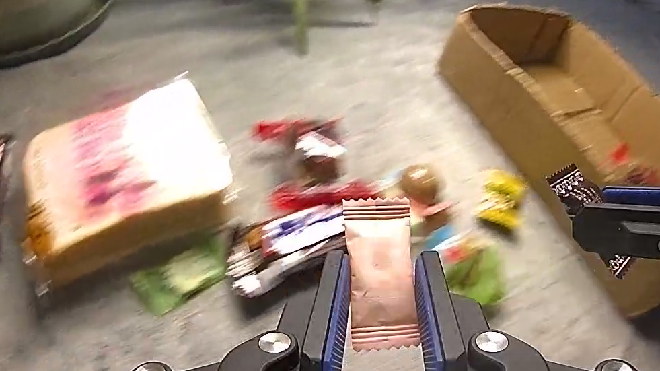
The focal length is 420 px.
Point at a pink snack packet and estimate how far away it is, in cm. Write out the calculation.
Pixel: (379, 271)
Edges: (374, 200), (386, 349)
Apparent size = √((386 - 374)² + (349 - 200)²) = 149 px
Physical size ≈ 4.6 cm
Depth = focal length · physical size / apparent size = 420 · 4.6 / 149 = 13.0 cm
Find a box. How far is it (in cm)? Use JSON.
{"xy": [531, 113], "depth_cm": 24.7}
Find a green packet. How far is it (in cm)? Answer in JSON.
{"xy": [181, 275], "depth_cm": 17.0}
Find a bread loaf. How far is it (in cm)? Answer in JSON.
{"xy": [121, 174], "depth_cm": 16.1}
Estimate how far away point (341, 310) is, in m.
0.097
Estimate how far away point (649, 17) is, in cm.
73.0
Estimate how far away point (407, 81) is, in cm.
31.4
